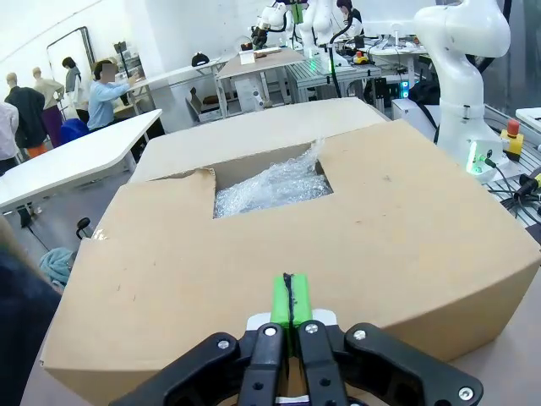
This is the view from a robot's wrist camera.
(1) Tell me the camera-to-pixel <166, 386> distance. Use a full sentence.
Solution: The distance between the lens and pixel <166, 386> is 73 millimetres.
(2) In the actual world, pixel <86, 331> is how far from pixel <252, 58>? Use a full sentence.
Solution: Between pixel <86, 331> and pixel <252, 58>, the distance is 2158 millimetres.
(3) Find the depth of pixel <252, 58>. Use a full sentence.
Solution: In camera coordinates, pixel <252, 58> has a depth of 2004 millimetres.
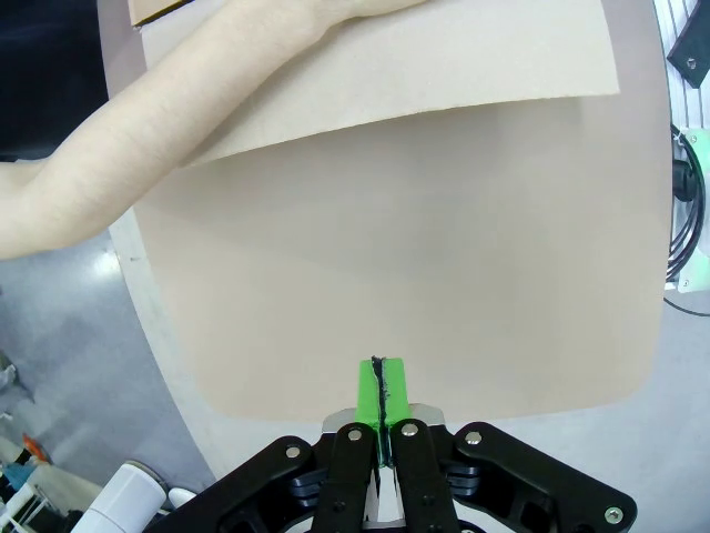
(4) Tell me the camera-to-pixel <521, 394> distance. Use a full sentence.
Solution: The distance between the lens and pixel <521, 394> is 423 millimetres.
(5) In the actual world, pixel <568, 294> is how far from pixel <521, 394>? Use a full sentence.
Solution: Between pixel <568, 294> and pixel <521, 394>, the distance is 133 millimetres.
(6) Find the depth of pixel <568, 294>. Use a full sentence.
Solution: In camera coordinates, pixel <568, 294> has a depth of 368 millimetres.
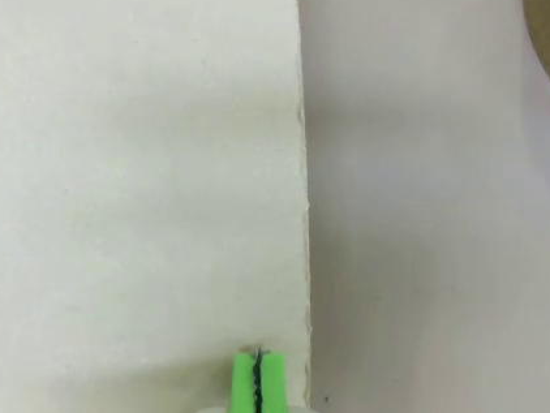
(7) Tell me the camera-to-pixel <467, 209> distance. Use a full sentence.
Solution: The distance between the lens and pixel <467, 209> is 215 millimetres.
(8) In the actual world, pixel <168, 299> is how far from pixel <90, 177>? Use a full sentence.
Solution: Between pixel <168, 299> and pixel <90, 177>, the distance is 42 millimetres.
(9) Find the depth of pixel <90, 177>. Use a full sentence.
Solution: In camera coordinates, pixel <90, 177> has a depth of 124 millimetres.
